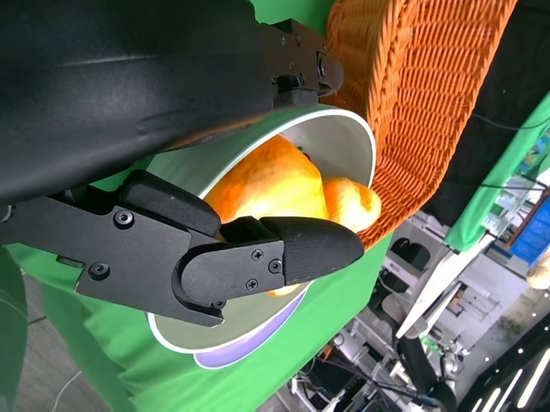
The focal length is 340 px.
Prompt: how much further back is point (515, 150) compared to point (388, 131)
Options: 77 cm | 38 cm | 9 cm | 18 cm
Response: 38 cm

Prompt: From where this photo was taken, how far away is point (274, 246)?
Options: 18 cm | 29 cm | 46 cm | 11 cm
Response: 11 cm

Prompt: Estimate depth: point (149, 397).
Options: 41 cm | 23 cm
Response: 41 cm

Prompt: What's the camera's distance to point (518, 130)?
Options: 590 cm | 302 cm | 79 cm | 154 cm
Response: 79 cm

